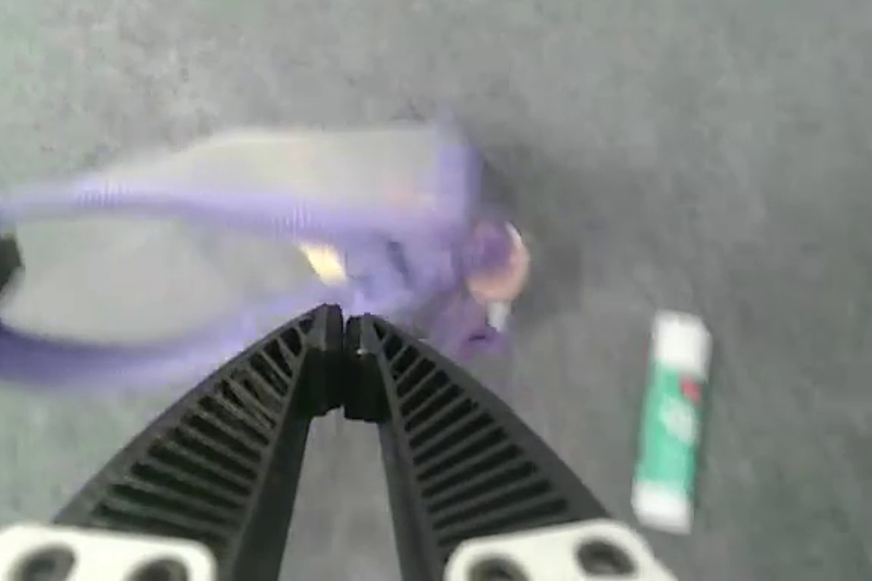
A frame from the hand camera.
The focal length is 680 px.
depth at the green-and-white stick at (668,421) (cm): 28.6
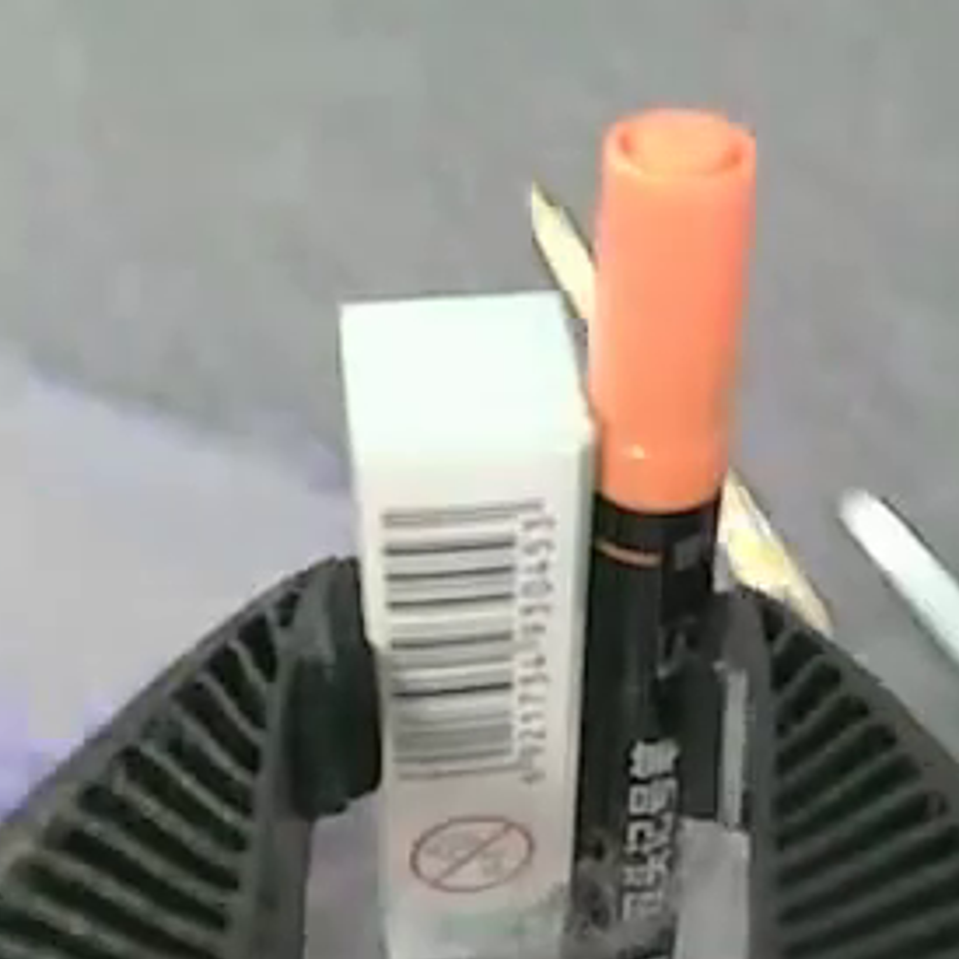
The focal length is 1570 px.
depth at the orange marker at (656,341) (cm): 11.1
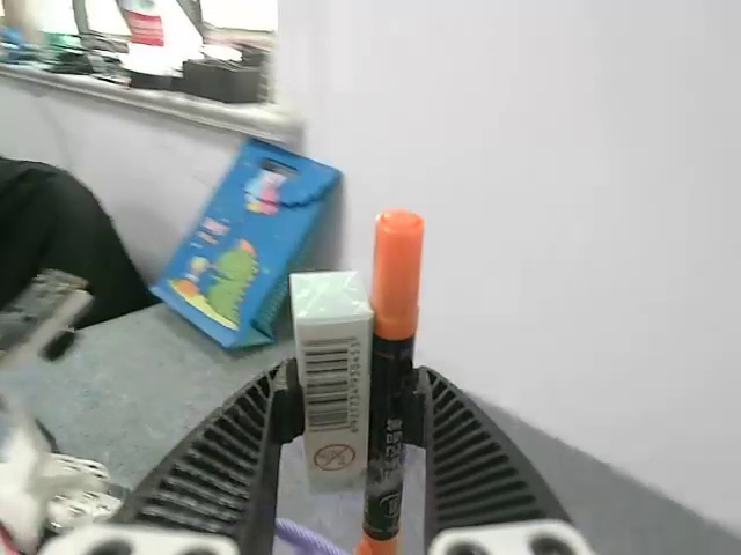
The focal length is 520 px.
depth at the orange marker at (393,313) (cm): 11.2
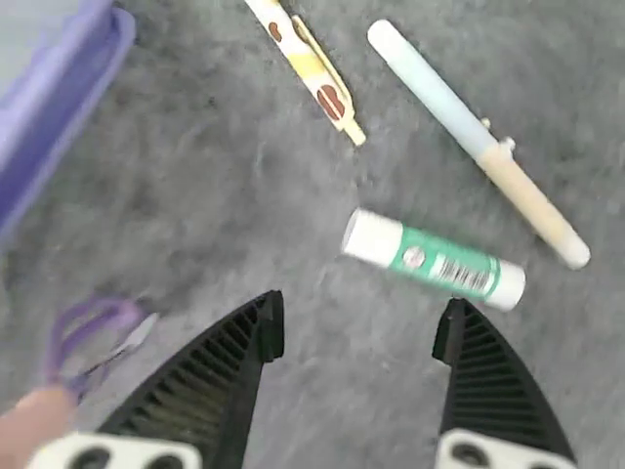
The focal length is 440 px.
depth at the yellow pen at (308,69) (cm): 20.0
